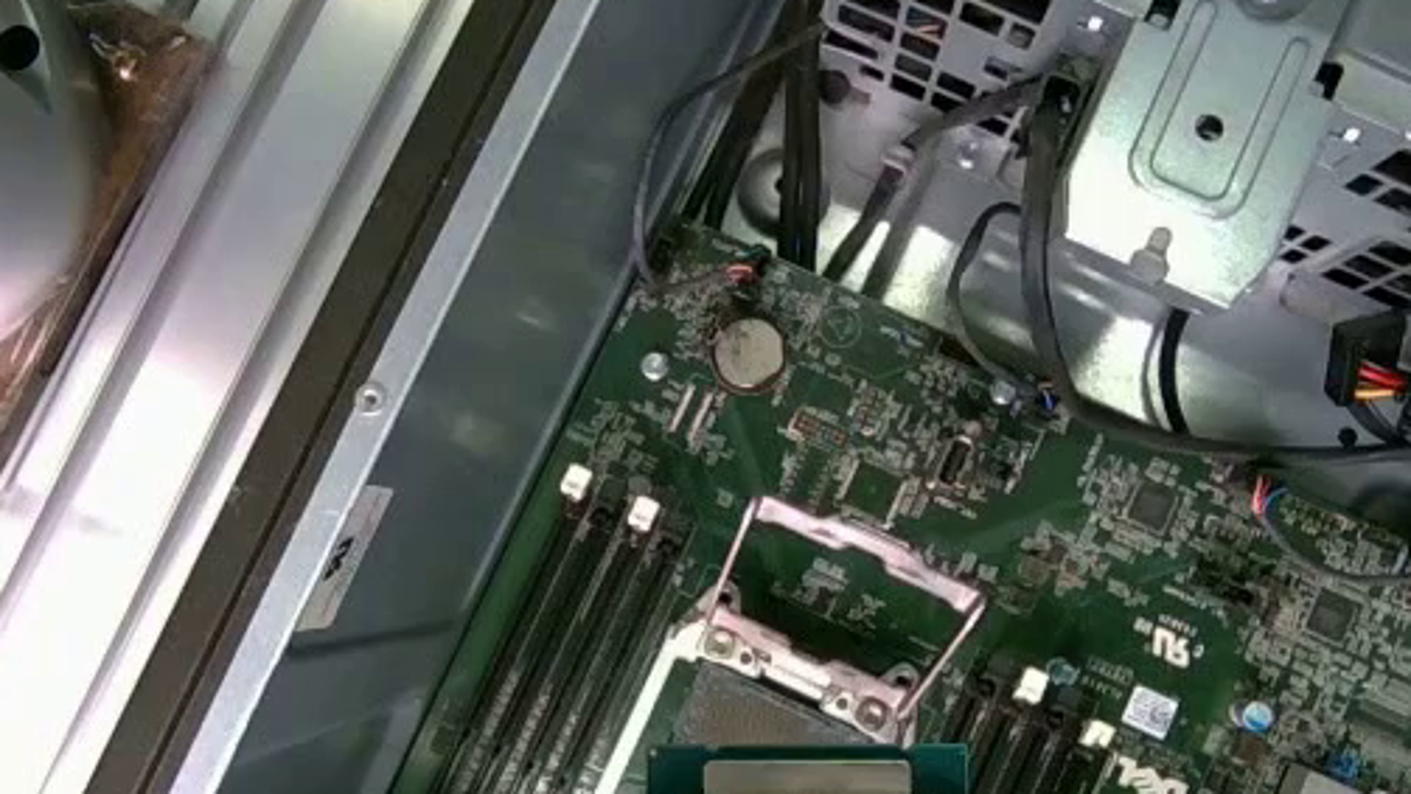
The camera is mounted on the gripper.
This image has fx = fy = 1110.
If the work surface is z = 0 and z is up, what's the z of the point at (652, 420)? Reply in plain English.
Its height is 16 millimetres.

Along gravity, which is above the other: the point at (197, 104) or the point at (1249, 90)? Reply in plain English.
The point at (1249, 90) is higher.

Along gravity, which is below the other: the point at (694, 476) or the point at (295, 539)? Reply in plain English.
The point at (694, 476) is lower.

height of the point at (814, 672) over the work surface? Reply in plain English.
It's 22 millimetres up.

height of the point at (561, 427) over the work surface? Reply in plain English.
Its height is 19 millimetres.

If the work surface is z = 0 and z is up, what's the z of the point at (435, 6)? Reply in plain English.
Its height is 0 millimetres.

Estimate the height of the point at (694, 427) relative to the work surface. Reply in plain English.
It's 16 millimetres up.

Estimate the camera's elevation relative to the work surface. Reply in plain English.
The camera is at 332 millimetres.

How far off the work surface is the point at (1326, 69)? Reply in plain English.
It's 87 millimetres up.

